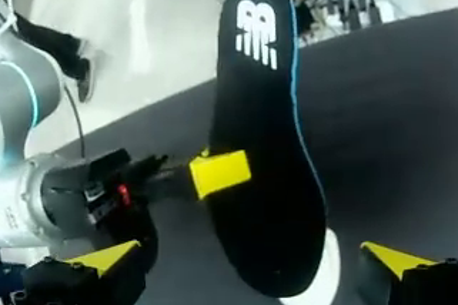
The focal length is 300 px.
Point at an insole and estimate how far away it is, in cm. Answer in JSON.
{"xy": [268, 218], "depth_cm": 22.2}
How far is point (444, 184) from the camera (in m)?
0.363
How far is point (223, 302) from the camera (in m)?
0.445
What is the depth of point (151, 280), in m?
0.495
